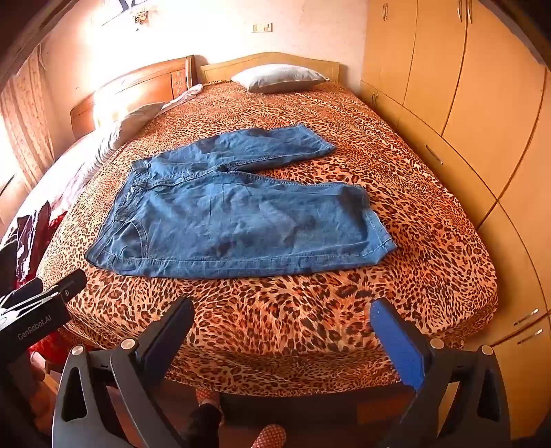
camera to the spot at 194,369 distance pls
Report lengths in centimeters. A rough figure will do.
I'd say 29 centimeters.
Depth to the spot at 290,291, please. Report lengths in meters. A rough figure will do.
That's 0.28 meters.
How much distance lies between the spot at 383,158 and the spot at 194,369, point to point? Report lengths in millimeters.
It's about 681 millimeters.
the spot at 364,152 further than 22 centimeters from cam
Yes
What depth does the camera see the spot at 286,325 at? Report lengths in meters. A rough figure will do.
The camera is 0.25 meters from the spot at 286,325.
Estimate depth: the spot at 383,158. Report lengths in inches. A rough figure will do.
It's roughly 21 inches from the lens.
